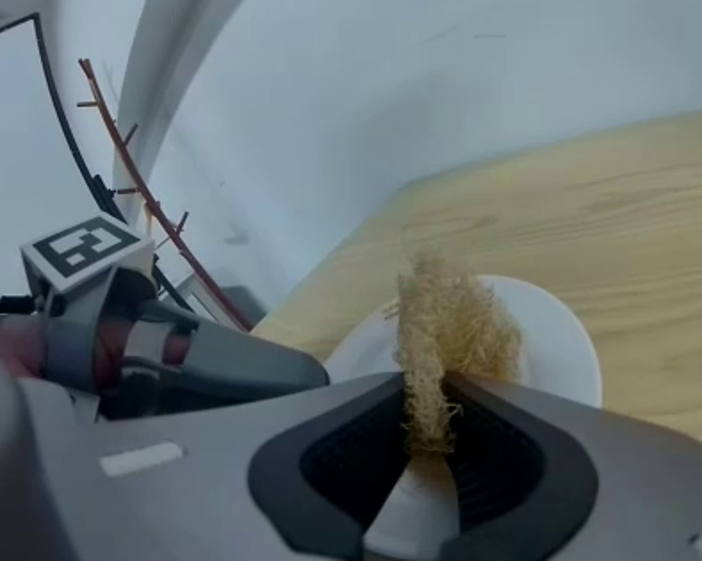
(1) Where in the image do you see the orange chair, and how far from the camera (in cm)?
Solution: There isn't an orange chair in this view.
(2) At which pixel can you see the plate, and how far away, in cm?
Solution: (556,344), 10.4 cm
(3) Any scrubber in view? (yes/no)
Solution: Yes.
